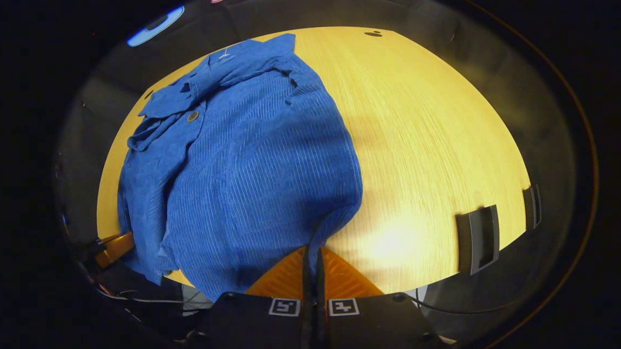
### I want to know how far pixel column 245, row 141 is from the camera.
18.1 centimetres

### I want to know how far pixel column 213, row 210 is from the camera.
14.6 centimetres

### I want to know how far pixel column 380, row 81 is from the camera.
21.6 centimetres

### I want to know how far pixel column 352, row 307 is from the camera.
5.6 centimetres

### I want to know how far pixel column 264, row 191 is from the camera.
15.1 centimetres

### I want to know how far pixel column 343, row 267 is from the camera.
10.5 centimetres

